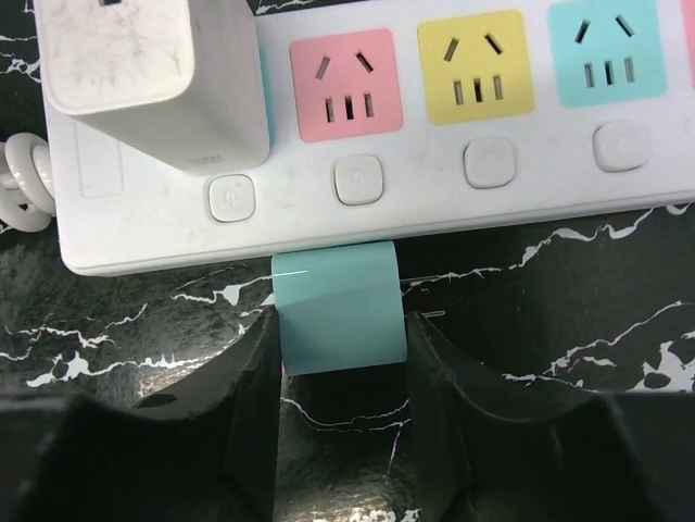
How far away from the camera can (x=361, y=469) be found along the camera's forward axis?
166 millimetres

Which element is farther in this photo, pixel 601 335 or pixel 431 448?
pixel 601 335

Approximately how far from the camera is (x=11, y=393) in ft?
0.56

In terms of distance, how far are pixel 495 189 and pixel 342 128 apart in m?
0.05

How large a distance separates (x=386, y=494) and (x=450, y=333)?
6.8 cm

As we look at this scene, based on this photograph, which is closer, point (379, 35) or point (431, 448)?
point (431, 448)

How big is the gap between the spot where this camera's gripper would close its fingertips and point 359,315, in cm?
1.0

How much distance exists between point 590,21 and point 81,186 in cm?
17.4

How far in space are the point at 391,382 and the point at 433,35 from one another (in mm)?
123

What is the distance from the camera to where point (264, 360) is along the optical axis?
0.11 m

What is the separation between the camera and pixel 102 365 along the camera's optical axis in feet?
0.56

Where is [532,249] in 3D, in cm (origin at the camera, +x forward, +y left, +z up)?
(16.4, -7.0, 0.6)

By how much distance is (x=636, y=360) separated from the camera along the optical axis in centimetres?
16.3

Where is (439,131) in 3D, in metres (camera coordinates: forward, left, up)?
(0.135, -0.028, 0.043)

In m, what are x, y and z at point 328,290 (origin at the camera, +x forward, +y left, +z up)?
(0.141, 0.008, -0.008)

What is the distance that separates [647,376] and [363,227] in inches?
4.97

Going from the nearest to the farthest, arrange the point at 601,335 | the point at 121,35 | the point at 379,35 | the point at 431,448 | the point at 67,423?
the point at 67,423 → the point at 121,35 → the point at 431,448 → the point at 379,35 → the point at 601,335

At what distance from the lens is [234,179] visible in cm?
13.8

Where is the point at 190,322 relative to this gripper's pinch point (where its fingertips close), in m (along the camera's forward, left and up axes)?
(0.019, 0.062, -0.003)

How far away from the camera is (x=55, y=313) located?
0.17m

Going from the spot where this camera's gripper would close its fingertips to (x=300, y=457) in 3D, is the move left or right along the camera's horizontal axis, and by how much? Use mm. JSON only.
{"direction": "left", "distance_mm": 19}

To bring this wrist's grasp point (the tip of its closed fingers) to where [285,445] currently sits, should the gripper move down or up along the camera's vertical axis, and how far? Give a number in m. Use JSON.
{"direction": "down", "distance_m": 0.051}

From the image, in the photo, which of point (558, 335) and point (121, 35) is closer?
point (121, 35)

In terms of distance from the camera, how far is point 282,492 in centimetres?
16.7

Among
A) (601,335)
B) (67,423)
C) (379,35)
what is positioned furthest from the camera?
(601,335)

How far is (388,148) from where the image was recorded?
0.447 ft

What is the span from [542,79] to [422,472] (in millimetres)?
125
